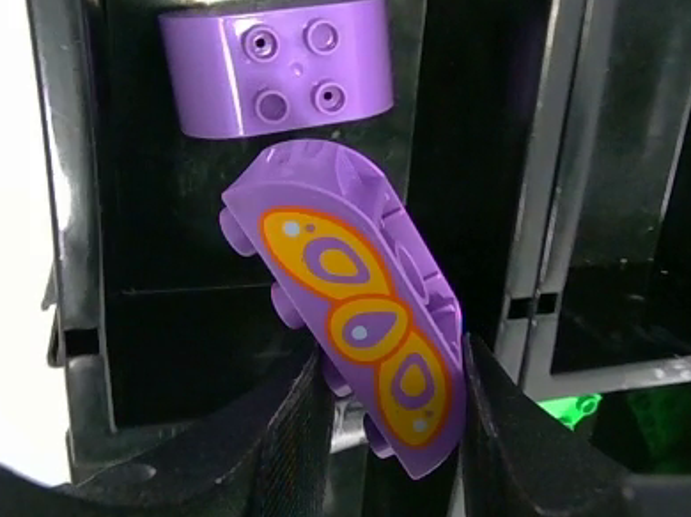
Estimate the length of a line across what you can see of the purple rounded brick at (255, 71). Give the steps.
Actual size ≈ 5.9 cm
Edge pixels: (171, 78), (390, 60)
Size in pixels = √((390 - 171)² + (78 - 60)²) = 220 px
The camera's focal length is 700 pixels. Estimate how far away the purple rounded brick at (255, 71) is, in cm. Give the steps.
Depth = focal length · actual size / size in pixels = 700 · 5.9 / 220 = 18.8 cm
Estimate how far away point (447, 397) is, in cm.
13.0
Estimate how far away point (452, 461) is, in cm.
22.2
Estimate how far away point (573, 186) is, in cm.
18.5
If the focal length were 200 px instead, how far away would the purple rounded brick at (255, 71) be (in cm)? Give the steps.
Depth = focal length · actual size / size in pixels = 200 · 5.9 / 220 = 5.4 cm
